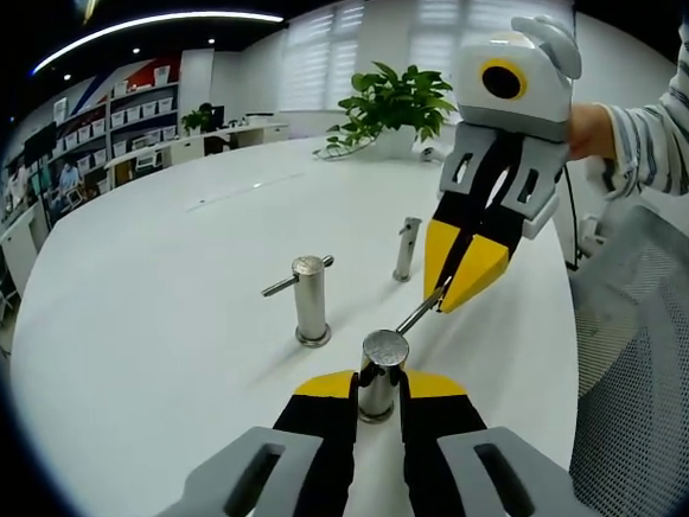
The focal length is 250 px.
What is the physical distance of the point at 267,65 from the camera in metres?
3.309

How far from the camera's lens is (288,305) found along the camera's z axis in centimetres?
20.9

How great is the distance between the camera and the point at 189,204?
1.333 ft

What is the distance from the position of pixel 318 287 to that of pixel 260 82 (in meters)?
4.911

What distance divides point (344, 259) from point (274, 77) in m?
4.458

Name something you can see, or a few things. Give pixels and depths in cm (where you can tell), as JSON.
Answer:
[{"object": "mesh chair", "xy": [655, 364]}, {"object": "potted plant", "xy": [394, 97], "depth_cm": 65.8}]

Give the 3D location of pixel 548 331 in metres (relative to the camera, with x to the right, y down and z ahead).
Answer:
(0.196, 0.072, 0.178)

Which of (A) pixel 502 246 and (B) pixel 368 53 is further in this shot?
(B) pixel 368 53

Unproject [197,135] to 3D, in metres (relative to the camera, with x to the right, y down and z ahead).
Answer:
(-1.782, -1.427, 2.339)

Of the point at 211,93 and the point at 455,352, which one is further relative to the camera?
the point at 211,93

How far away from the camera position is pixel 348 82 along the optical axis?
8.453 ft

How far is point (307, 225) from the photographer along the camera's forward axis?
1.106ft

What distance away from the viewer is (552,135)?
0.100m

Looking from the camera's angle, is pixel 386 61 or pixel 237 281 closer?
pixel 237 281

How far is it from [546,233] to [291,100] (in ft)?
12.949

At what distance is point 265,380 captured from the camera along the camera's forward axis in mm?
148

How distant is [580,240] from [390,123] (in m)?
1.637

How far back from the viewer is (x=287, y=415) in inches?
2.71
